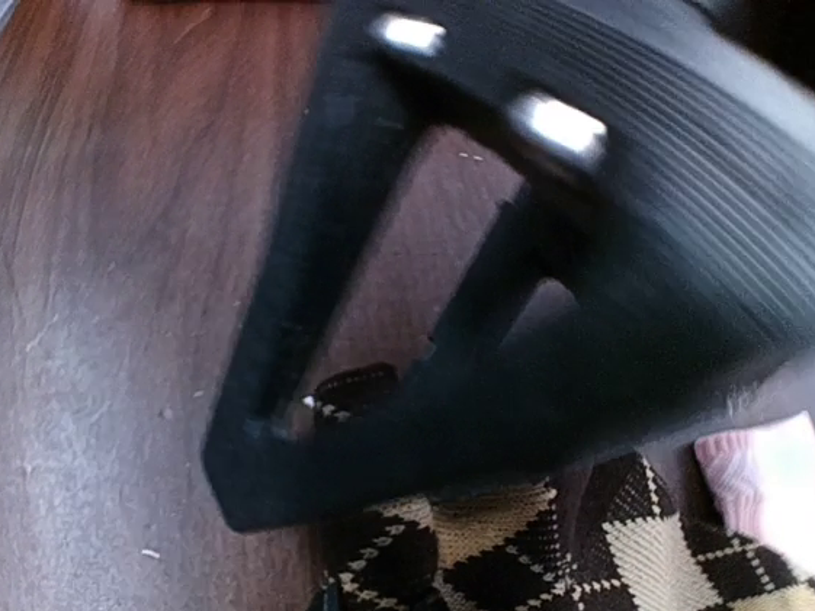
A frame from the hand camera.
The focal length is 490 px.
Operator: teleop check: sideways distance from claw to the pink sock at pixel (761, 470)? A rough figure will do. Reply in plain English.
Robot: Compared with the fingertips, the pink sock at pixel (761, 470) sits off to the side by 13 centimetres to the right.
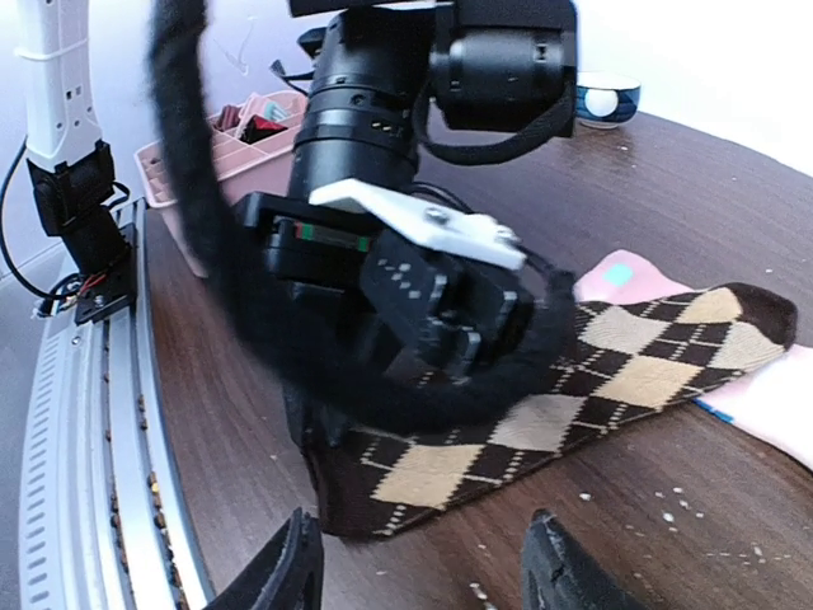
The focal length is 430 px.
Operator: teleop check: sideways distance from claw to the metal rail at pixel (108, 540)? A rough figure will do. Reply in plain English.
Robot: Compared with the fingertips, the metal rail at pixel (108, 540) sits off to the side by 17 centimetres to the left.
